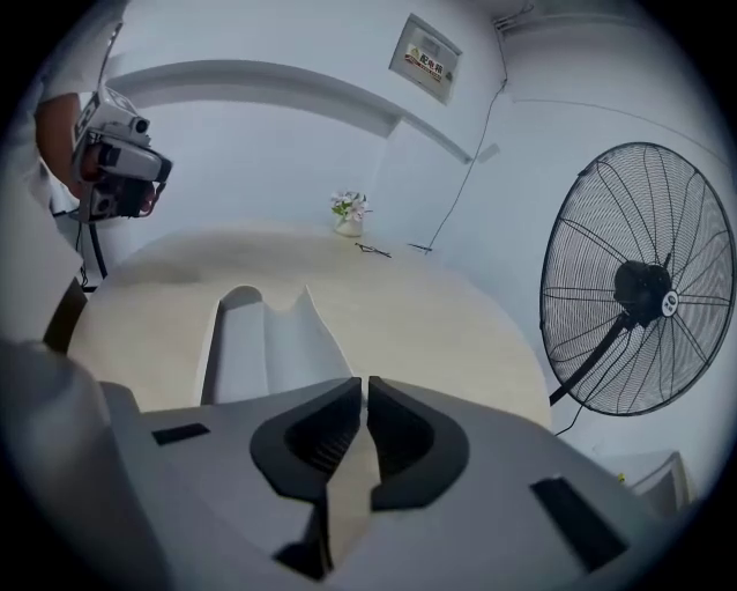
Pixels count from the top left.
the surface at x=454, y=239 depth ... 138.5 centimeters
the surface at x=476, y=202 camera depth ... 117.0 centimeters
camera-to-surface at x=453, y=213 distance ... 124.1 centimeters
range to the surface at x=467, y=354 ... 24.6 centimeters
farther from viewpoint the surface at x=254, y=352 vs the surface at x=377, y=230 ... the surface at x=377, y=230
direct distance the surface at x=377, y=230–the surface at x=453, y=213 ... 65.6 centimeters
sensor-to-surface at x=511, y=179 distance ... 90.3 centimeters
